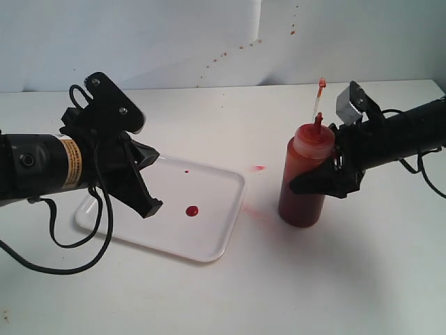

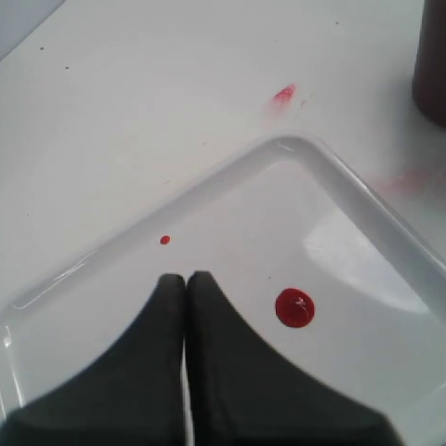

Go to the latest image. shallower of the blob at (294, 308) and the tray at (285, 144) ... The blob.
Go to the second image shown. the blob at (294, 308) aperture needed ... 21 millimeters.
